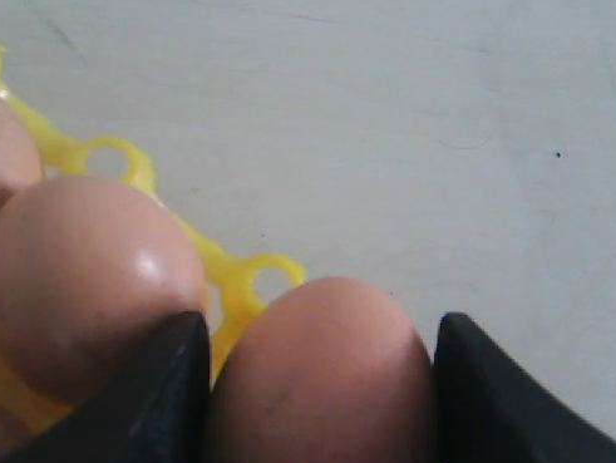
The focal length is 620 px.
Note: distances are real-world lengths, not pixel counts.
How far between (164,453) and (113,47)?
0.15 metres

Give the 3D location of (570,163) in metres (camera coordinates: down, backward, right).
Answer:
(-0.025, -0.226, 0.097)

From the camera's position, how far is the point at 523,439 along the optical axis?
78 millimetres

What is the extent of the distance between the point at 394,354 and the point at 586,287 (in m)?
0.13

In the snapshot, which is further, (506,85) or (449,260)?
(506,85)

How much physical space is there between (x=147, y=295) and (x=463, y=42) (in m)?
0.17

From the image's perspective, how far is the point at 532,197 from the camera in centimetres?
21.8

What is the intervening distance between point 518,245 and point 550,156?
0.131ft

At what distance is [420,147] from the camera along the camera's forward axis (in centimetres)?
21.4

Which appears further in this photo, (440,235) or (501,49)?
(501,49)

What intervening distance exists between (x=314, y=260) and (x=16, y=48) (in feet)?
0.37

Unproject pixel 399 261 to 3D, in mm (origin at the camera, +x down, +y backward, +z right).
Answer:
(10, -198, 29)

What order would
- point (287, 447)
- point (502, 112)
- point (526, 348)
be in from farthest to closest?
1. point (502, 112)
2. point (526, 348)
3. point (287, 447)

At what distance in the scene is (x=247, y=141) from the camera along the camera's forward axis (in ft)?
0.66

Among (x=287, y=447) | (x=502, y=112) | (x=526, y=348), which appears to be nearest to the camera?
(x=287, y=447)

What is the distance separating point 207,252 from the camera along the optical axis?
0.482ft

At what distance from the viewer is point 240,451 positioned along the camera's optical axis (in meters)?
0.10

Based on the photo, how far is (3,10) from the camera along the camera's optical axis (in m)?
0.20

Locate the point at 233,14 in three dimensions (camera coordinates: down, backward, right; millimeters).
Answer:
(-76, -214, -26)

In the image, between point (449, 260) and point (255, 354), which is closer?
point (255, 354)

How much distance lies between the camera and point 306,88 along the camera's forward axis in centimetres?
21.1

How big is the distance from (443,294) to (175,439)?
11.9 cm

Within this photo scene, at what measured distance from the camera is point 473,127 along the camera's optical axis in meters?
0.22
